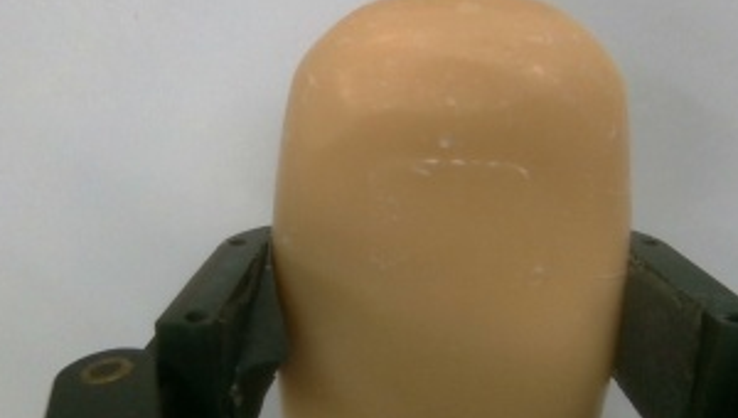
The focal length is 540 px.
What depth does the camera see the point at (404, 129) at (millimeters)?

75mm

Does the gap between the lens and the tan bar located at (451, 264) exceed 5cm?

Yes

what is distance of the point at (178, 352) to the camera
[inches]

3in

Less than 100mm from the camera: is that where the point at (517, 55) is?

Yes

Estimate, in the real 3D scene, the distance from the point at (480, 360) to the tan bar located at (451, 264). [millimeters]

15mm

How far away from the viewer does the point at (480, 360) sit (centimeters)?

8cm

